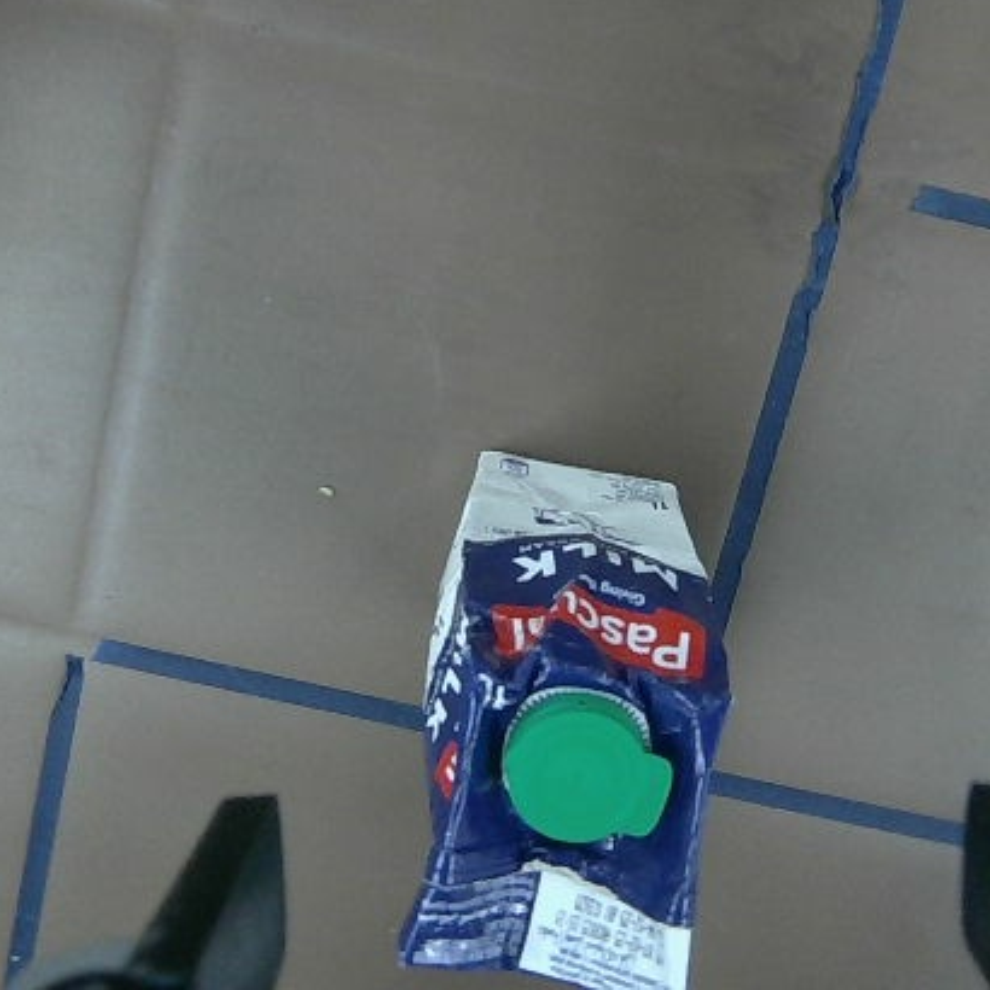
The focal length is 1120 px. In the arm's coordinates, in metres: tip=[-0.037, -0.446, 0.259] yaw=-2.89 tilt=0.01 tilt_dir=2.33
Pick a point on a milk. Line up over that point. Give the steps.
Milk: pixel (566, 776)
Where the gripper would land: (583, 607)
Error right in the picture: about -0.005 m
Error up in the picture: about -0.028 m
Picture right, in the arm's axes = (cos(yaw), sin(yaw)) = (cos(-2.89), sin(-2.89)) = (-0.969, -0.249)
Picture up, in the arm's axes = (-sin(yaw), cos(yaw)) = (0.249, -0.969)
Move = error right * picture right + error up * picture up = -0.005 * (-0.969, -0.249) + (-0.028) * (0.249, -0.969) = (-0.002, 0.028) m
Goal = tip + move = (-0.037, -0.446) + (-0.002, 0.028) = (-0.039, -0.418) m
Distance to move = sqrt((-0.002)^2 + 0.028^2) = 0.028 m
Lined up before the move (within 0.02 m)? 0.028 >= 0.02, so no
